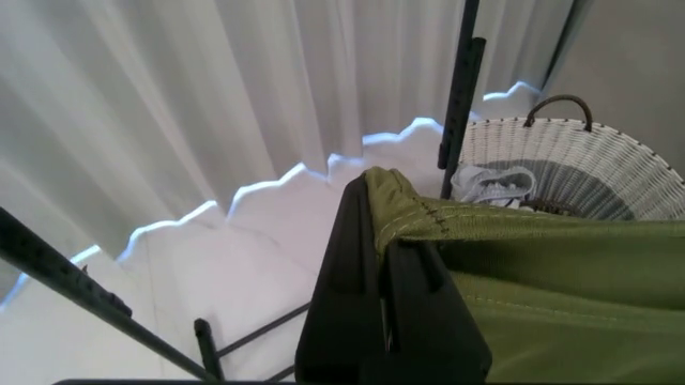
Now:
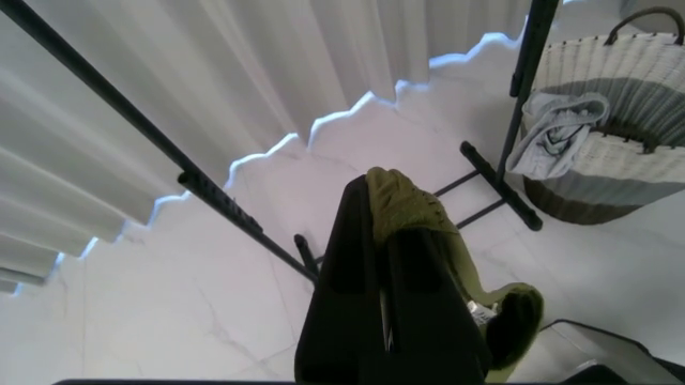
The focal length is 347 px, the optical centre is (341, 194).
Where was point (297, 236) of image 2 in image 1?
[198, 322]
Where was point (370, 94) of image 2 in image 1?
[301, 166]
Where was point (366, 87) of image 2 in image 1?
[297, 158]
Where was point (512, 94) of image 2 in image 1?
[440, 166]
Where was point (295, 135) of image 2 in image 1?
[215, 203]
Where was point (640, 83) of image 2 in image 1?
[558, 166]
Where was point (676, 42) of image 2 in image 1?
[586, 128]
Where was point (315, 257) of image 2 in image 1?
[218, 348]
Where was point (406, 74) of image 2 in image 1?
[339, 148]
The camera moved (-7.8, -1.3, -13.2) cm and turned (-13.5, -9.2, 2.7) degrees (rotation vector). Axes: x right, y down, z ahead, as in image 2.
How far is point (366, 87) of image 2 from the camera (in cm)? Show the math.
In image 1: (297, 158)
Lens distortion: small
Without the rotation = (297, 158) rotated by (13.5, 9.2, -2.7) degrees = (349, 73)
Disparity in x = 349 − 366 = -17 px
Pixels from centre = 349 − 341 = 8 px
Depth = (focal length × move right − pixels from centre × move ahead) / disparity = (347 × (-7.8) − 8 × (-13.2)) / (-17) = (-2706.6 − (-105.6)) / (-17) = -2601 / (-17) = 153.0 cm
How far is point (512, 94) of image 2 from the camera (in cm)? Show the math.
In image 1: (440, 166)
Lens distortion: small
Without the rotation = (440, 166) rotated by (13.5, 9.2, -2.7) degrees = (507, 69)
Disparity in y = 69 − 94 = -25 px
Pixels from centre = 69 − 194 = -125 px
Depth = (focal length × move down − pixels from centre × move ahead) / disparity = (347 × (-1.3) − (-125) × (-13.2)) / (-25) = (-451.1 − 1650) / (-25) = -2101.1 / (-25) = 84.0 cm
